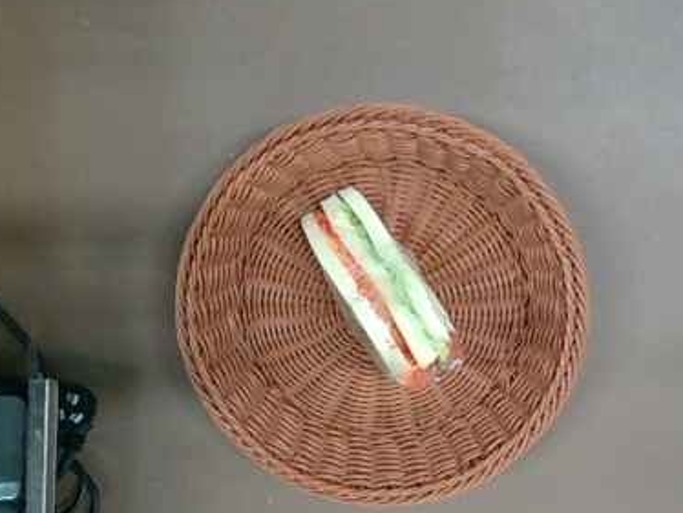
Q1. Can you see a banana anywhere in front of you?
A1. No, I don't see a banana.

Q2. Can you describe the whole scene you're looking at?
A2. I'm looking down at a round woven basket on a plain grey-brown surface, with a single sandwich with white bread and red and green fillings inside it. At the lower left edge there is part of a dark and metallic device with black cables beside it.

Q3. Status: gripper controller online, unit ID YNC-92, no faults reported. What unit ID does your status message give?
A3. YNC-92

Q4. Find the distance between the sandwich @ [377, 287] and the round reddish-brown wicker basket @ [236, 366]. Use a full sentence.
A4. The round reddish-brown wicker basket @ [236, 366] lies at a distance from the sandwich @ [377, 287] of about 15.1 centimetres.

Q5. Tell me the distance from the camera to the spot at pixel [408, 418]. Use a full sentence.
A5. The picture puts the spot at pixel [408, 418] at a depth of 55.5 centimetres.

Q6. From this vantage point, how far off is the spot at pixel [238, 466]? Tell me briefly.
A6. The spot at pixel [238, 466] sits 58.9 centimetres from the camera.

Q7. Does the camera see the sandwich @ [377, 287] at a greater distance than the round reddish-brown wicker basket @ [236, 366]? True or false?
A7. false

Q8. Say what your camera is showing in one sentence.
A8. A wrapped sandwich lies in a round reddish-brown wicker basket on a plain grey-brown surface.

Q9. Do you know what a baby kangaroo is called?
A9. A baby kangaroo is called a joey.

